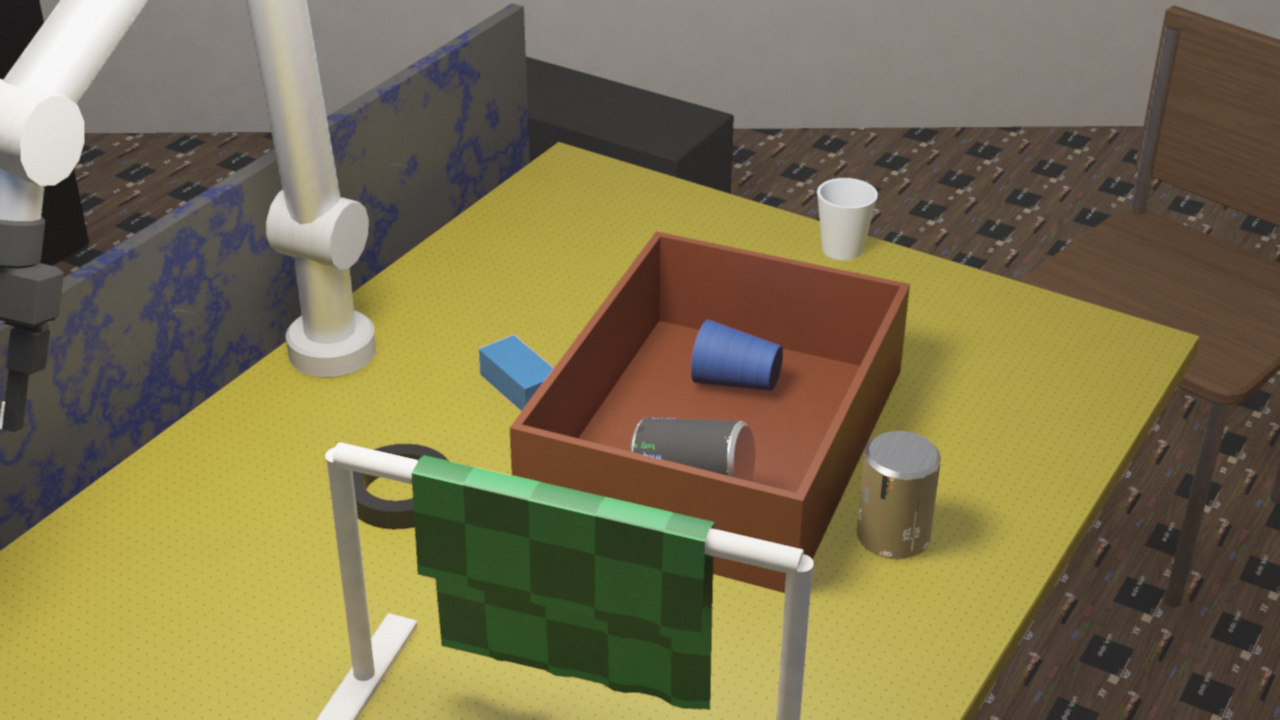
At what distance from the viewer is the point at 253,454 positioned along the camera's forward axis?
1887mm

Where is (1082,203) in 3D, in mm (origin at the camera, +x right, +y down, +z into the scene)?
(1036, -366, 4137)

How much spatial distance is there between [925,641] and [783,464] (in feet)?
0.938

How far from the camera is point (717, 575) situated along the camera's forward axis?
1735mm

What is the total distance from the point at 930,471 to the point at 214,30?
2.997 meters

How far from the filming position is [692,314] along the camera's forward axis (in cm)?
206.9

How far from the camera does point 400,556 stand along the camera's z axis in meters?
1.755

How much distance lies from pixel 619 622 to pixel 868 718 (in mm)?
286

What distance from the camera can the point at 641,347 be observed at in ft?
6.719

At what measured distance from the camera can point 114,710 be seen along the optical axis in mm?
1585

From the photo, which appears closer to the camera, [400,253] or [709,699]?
[709,699]

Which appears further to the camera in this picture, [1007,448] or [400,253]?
[400,253]

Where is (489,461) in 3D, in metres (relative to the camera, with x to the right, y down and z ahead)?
(-0.160, 0.108, 1.879)

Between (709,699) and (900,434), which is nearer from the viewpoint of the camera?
(709,699)

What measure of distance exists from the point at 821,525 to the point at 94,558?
0.722m

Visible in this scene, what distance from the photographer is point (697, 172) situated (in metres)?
3.468

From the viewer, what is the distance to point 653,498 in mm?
1711
